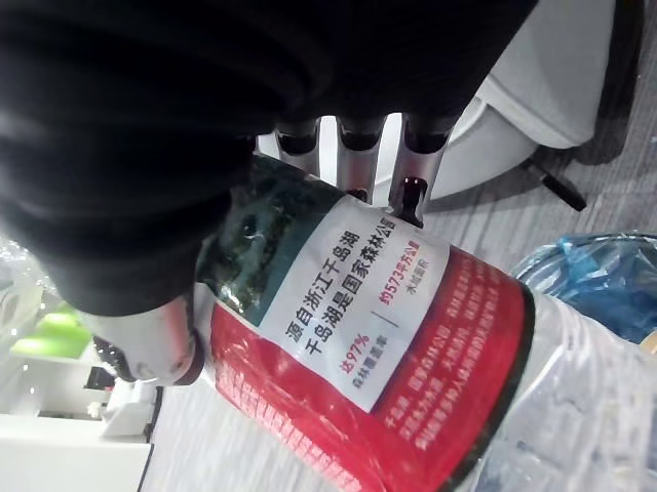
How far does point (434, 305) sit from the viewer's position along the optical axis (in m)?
0.081

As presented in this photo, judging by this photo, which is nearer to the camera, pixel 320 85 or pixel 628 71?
pixel 320 85

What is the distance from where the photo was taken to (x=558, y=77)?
0.418 metres

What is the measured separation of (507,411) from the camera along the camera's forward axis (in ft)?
0.236

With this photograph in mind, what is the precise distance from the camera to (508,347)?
0.078m

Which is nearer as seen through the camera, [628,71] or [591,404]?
[591,404]

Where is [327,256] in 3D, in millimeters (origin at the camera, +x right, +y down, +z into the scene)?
(3, 0, 84)

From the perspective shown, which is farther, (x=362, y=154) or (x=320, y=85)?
(x=362, y=154)

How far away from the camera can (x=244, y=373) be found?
3.29 inches

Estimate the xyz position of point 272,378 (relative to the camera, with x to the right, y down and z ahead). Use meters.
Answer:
(-0.012, 0.032, 0.080)

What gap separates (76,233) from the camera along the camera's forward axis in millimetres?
46

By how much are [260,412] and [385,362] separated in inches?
1.53

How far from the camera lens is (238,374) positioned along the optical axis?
8.5 cm

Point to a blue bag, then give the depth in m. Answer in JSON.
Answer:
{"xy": [601, 275], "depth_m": 0.292}

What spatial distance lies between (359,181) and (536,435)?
104 millimetres

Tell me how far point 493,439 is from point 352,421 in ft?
0.106

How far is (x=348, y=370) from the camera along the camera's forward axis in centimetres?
7.5

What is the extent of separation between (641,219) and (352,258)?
24.20 inches
